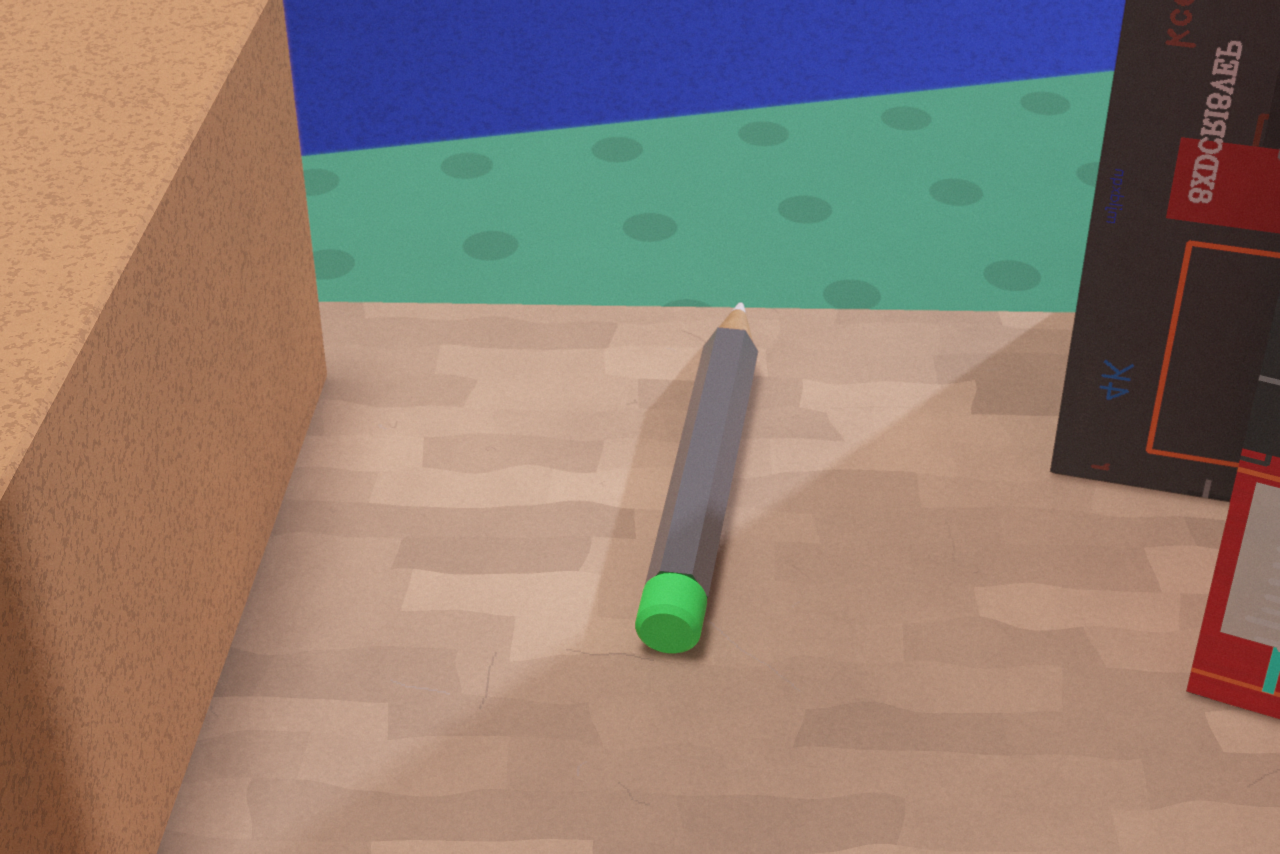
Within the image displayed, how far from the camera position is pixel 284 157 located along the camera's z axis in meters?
0.322

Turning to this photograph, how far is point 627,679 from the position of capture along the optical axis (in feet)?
0.983

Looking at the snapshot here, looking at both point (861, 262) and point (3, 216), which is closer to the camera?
point (3, 216)

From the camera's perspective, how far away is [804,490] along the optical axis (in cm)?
33.6

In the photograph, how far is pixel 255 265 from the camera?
0.308 meters

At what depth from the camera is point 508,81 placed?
1788 mm

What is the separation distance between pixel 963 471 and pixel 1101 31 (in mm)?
1620

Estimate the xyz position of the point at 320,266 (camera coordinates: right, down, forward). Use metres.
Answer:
(-0.064, -0.032, 0.395)

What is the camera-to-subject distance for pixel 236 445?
11.89 inches

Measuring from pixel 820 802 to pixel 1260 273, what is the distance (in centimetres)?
10.7

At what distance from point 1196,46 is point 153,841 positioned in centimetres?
18.6

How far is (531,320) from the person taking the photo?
0.377 metres

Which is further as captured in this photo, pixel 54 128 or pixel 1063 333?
pixel 1063 333

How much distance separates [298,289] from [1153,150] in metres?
0.142

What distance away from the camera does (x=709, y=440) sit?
0.331 metres

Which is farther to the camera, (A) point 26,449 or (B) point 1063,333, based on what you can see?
(B) point 1063,333

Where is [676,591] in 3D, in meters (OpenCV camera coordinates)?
(0.006, 0.025, 0.300)

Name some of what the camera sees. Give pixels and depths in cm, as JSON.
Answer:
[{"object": "pencil", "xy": [698, 491], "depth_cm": 32.0}]
